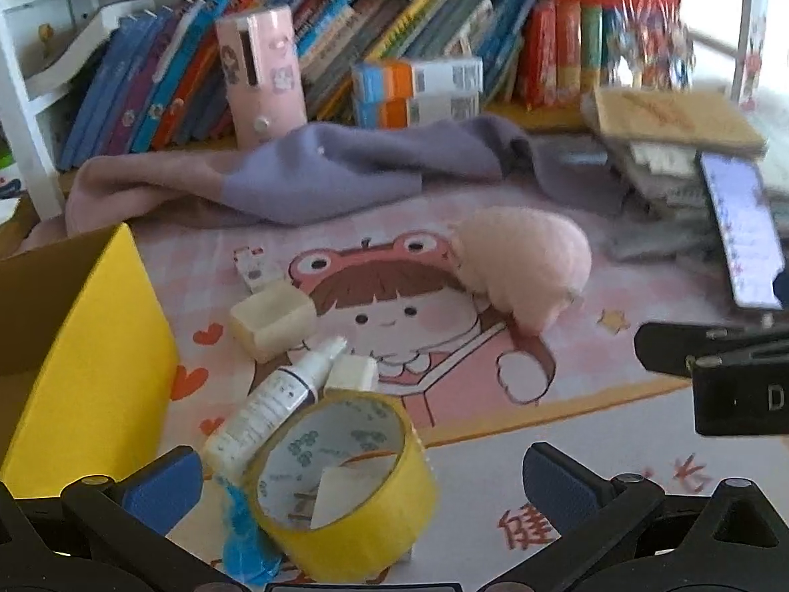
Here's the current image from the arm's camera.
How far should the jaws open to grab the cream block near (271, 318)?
Best guess: 0.058m.
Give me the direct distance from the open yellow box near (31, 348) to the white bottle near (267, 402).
Looks like 0.207m.
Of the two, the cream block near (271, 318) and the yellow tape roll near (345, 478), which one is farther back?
Looks like the cream block.
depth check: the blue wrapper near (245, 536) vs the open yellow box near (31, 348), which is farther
The open yellow box.
